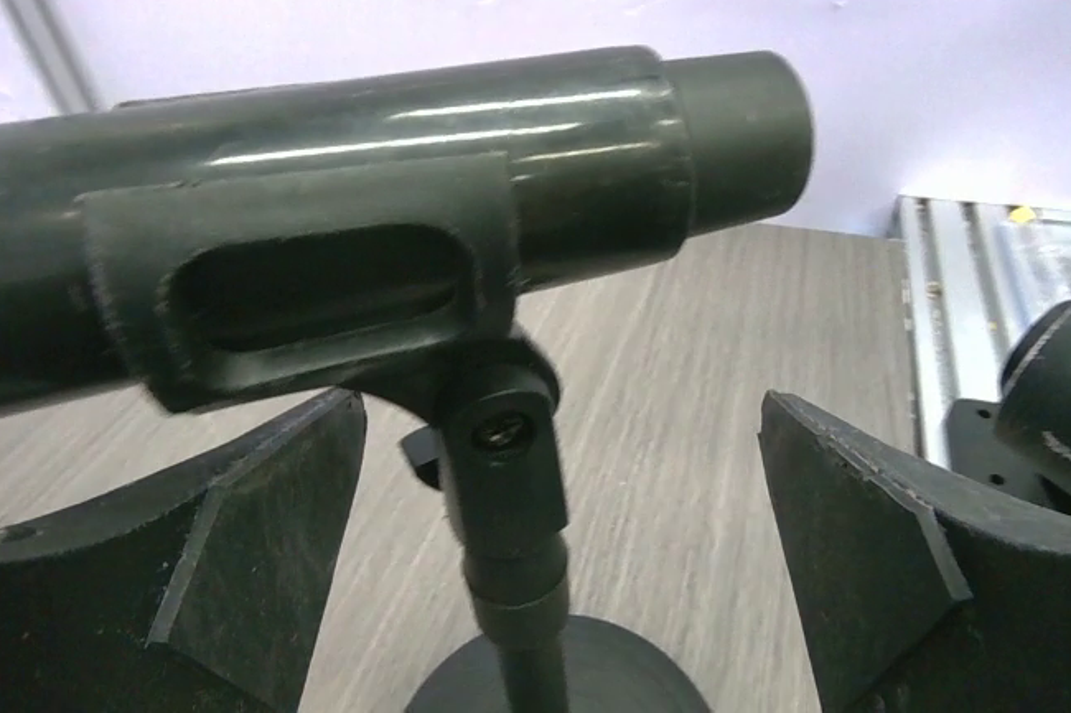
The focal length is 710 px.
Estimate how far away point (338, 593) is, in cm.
29.1
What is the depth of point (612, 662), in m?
0.250
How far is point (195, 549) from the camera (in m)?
0.083
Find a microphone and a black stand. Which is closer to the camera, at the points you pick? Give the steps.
Microphone: at (228, 244), depth: about 7.8 cm
Black stand: at (547, 662), depth: about 16.0 cm
Depths: 7.8 < 16.0
Answer: microphone
